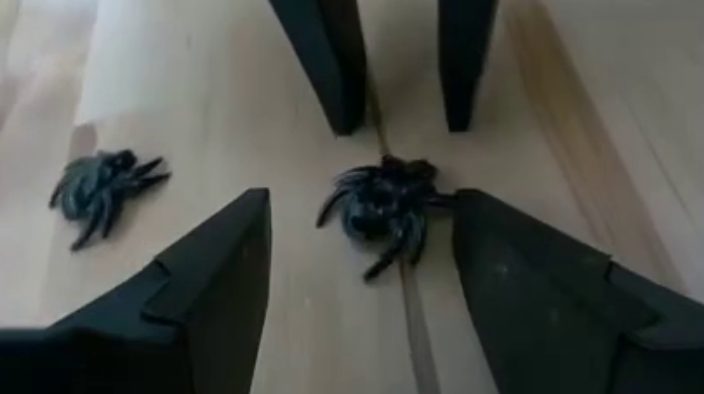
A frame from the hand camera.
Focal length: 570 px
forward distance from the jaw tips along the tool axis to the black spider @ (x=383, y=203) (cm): 0.6
